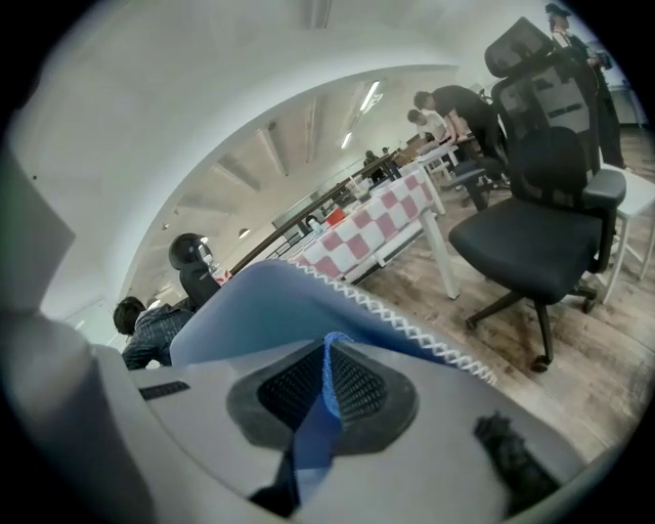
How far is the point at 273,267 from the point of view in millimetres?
148

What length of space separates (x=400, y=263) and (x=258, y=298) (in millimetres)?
1532

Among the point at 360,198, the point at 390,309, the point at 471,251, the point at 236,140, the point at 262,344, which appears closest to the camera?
the point at 390,309

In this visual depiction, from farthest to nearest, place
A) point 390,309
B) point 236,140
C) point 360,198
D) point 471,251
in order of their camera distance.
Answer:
point 236,140, point 360,198, point 471,251, point 390,309

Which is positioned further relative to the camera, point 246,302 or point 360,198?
point 360,198

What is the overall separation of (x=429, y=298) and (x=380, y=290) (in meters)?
0.471

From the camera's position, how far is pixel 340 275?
1.793ft

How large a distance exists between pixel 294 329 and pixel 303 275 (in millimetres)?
49

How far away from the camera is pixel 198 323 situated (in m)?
0.148

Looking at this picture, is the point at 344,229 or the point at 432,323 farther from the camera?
the point at 432,323

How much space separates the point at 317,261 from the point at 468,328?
813 mm

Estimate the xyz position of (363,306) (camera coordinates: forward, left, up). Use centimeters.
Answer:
(11.5, -2.6, -3.3)

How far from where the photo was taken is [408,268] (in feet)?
4.335

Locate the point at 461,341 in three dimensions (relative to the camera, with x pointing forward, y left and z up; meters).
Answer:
(0.568, -0.636, -0.380)

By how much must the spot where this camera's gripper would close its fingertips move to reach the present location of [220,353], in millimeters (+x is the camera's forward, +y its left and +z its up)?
(31, 117, -49)

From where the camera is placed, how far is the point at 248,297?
0.466 ft

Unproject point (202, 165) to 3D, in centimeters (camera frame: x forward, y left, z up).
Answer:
(122.6, 139.9, 107.1)

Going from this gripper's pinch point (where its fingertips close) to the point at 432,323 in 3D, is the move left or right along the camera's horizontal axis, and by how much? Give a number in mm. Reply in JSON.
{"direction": "right", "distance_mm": 593}

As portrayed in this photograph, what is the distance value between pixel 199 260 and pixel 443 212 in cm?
235.2

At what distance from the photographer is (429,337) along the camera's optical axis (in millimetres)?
89

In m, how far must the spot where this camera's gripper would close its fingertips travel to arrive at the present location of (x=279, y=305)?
0.051

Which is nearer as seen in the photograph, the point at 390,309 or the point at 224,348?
the point at 390,309

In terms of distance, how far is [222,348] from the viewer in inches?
5.44

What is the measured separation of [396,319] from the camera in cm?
10.2

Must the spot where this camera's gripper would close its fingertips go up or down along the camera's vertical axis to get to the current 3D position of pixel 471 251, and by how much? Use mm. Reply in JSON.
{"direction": "up", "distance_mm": 94}

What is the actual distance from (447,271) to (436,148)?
1.883 metres

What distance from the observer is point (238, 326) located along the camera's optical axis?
0.138 metres
